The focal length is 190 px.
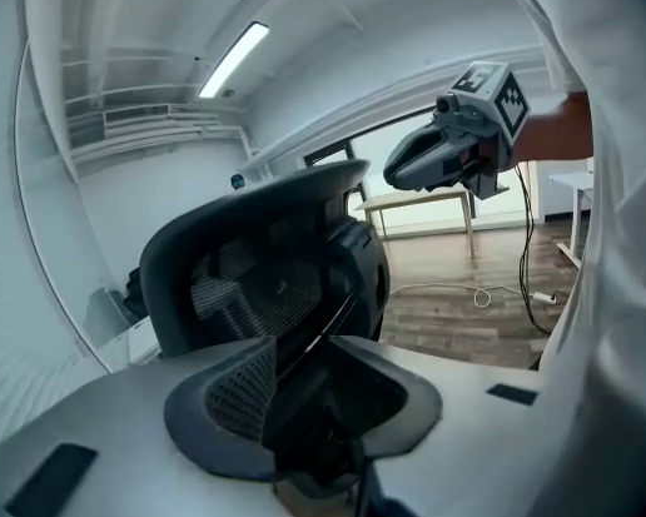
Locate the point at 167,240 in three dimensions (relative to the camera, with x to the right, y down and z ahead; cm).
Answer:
(-9.4, -0.9, 9.2)

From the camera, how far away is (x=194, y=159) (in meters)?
2.506

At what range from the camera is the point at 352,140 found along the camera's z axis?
2.794 metres

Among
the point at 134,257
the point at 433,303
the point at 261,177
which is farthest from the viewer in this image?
the point at 261,177

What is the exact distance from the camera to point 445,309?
1379mm

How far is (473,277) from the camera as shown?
1.541 meters

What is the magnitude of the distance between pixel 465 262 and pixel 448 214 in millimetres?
1119

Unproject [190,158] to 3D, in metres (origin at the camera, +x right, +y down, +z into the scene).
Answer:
(-2.190, -1.666, 2.455)

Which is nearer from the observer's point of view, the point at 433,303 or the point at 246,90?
the point at 433,303

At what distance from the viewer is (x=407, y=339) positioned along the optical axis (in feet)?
4.198

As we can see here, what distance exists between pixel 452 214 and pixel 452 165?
304.6 cm

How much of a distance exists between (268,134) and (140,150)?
2.169 m

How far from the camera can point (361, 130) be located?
2610 mm

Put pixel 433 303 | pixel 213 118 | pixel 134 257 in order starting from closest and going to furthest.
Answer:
pixel 433 303 → pixel 134 257 → pixel 213 118

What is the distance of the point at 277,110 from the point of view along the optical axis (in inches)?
103.85

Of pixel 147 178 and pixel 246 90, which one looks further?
pixel 246 90

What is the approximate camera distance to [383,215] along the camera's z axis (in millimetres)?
3028

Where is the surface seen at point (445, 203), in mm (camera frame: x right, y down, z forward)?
(1822, -785, 2509)

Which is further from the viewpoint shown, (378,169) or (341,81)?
(378,169)

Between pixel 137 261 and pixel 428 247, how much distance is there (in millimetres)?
3965

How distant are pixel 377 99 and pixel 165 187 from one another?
3.389m

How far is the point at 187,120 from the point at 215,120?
1.800 ft

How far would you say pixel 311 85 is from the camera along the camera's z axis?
7.327 feet
